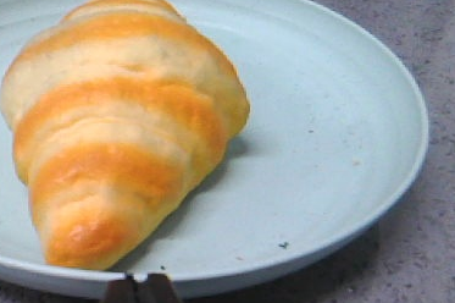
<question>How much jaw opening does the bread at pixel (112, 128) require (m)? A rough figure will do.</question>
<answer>0.08 meters</answer>
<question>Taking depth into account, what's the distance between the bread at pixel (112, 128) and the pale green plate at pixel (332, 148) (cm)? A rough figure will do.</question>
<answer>9 centimeters</answer>
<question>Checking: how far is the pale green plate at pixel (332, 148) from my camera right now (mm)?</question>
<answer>222 millimeters</answer>
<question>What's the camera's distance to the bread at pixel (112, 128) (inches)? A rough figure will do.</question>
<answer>7 inches</answer>
